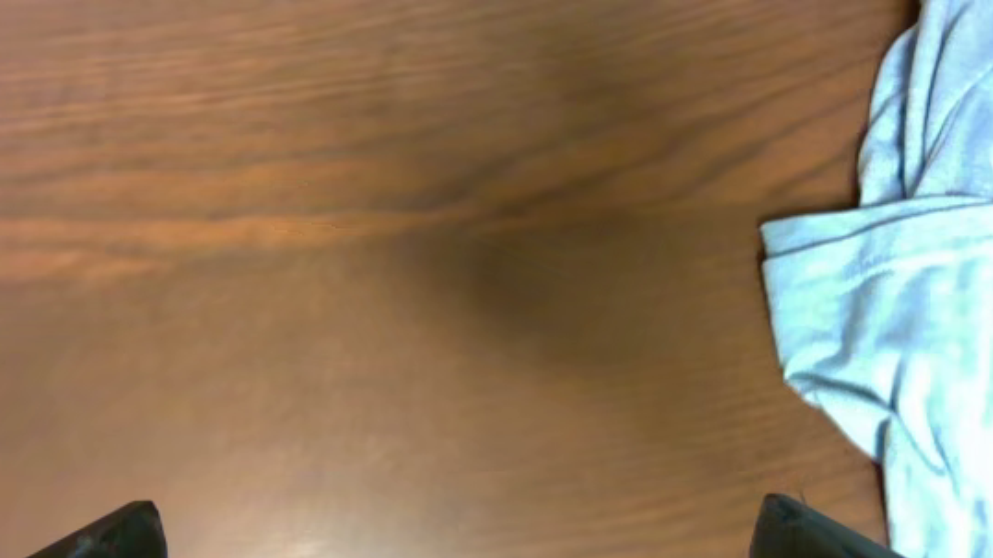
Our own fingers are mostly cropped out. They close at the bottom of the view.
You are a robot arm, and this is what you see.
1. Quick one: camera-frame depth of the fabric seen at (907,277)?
around 9.9 inches
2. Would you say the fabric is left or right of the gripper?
right
